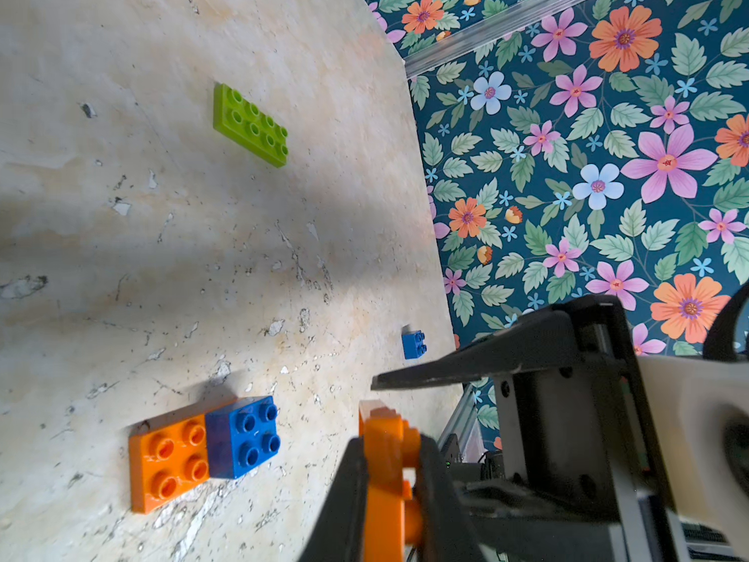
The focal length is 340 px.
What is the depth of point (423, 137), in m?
0.824
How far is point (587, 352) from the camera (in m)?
0.129
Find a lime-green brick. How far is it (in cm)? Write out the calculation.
Pixel: (250, 125)
Opposite edges: (238, 143), (259, 109)
Size in pixels = √((259 - 238)² + (143 - 109)²) = 40 px
True size ≈ 3.1 cm
Distance from the camera = focal length · true size / size in pixels = 340 · 3.1 / 40 = 26.4 cm
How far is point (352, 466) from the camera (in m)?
0.080
